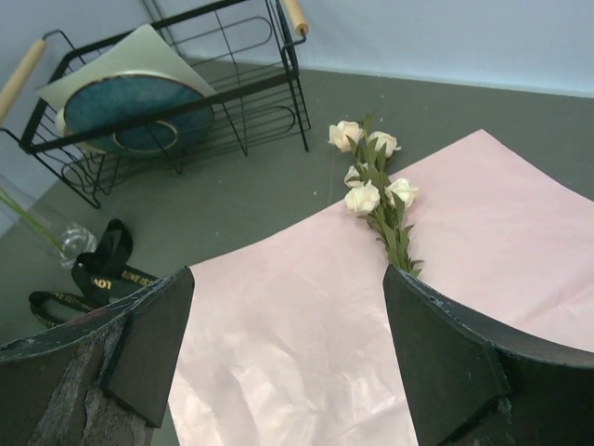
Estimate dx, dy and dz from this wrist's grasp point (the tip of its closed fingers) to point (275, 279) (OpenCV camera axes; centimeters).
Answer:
(-2.5, 5.0, 33.4)

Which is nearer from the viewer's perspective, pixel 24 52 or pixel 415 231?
pixel 415 231

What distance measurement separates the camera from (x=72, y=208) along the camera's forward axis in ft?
2.147

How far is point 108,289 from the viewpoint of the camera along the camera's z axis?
0.519 meters

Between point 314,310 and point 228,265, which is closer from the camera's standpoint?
point 314,310

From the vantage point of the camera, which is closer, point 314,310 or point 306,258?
point 314,310

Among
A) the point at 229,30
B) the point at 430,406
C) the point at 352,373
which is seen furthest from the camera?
the point at 229,30

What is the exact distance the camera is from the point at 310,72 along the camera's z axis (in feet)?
2.458

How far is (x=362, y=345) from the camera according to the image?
41.1cm

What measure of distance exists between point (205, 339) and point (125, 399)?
0.367 metres

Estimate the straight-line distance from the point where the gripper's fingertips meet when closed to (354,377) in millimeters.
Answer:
290

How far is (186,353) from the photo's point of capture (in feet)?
1.399

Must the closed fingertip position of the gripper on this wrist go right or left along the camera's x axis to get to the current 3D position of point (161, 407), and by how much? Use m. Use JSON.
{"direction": "left", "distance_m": 0.039}

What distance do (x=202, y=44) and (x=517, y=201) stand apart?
753 mm

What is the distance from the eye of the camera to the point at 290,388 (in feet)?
1.302

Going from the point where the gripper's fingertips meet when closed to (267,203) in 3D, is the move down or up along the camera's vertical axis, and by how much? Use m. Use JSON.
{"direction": "up", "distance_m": 0.055}

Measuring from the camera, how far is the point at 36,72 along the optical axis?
68.1 centimetres

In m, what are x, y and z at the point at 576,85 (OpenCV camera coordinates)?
(0.443, -0.222, 0.568)

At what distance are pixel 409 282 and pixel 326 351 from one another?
0.316 meters

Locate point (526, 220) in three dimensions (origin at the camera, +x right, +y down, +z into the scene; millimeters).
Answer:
(291, -7, 456)

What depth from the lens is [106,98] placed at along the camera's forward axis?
47.1 cm

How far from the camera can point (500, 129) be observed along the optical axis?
55.4 cm

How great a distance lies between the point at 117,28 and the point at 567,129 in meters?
0.892

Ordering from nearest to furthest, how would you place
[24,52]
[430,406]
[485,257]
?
[430,406], [485,257], [24,52]

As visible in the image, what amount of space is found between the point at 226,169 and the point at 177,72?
6.67 inches

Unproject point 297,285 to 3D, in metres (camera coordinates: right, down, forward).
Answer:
(0.001, 0.077, 0.471)

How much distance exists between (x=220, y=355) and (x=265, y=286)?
102 millimetres
